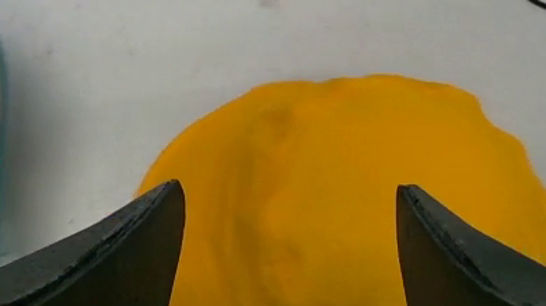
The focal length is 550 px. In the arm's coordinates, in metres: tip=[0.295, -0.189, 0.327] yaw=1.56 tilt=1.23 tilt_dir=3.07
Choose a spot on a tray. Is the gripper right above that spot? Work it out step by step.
Tray: pixel (2, 109)
Where the gripper would land: (261, 240)
Gap right in the picture: about -0.159 m
Gap up in the picture: about 0.089 m
Picture right, in the arm's axes = (cos(yaw), sin(yaw)) = (cos(1.56), sin(1.56)) = (0.011, 1.000)
Picture up, in the arm's axes = (-sin(yaw), cos(yaw)) = (-1.000, 0.011)
Move = gap right * picture right + gap up * picture up = -0.159 * (0.011, 1.000) + 0.089 * (-1.000, 0.011) = (-0.091, -0.158) m
Goal = tip + move = (0.295, -0.189) + (-0.091, -0.158) = (0.204, -0.347) m
Length of the move = sqrt((-0.091)^2 + (-0.158)^2) = 0.182 m
Lined up (within 0.02 m)? 0.182 >= 0.02, so no
